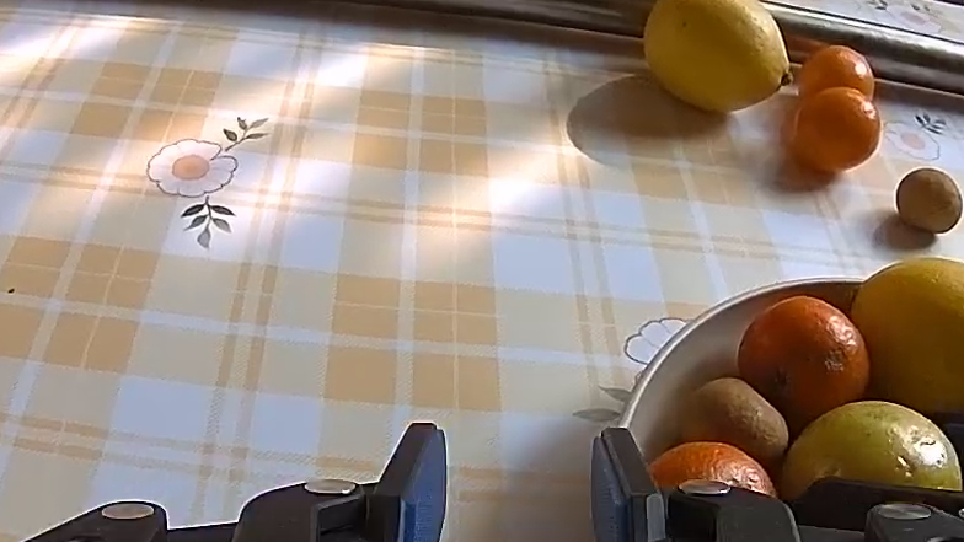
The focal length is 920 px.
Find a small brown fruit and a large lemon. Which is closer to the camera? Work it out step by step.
Small brown fruit: at (724, 409), depth ≈ 23.1 cm
Large lemon: at (882, 443), depth ≈ 20.8 cm
Comparison: 20.8 < 23.1
Closer: large lemon
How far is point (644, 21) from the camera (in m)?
0.420
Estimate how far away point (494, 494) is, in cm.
23.4
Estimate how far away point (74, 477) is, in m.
0.210
